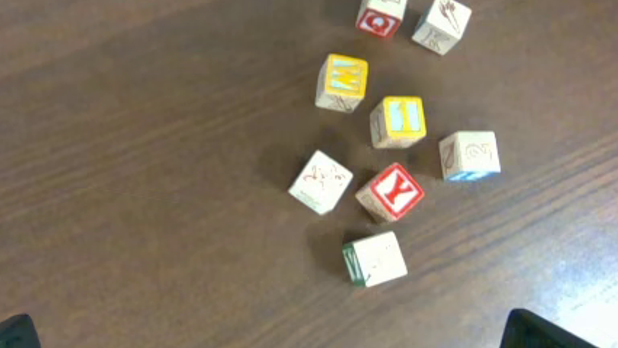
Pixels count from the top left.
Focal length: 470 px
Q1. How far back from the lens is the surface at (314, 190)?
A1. 32.4 cm

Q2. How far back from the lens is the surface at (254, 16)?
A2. 38.2 cm

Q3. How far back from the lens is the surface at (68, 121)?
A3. 33.1 cm

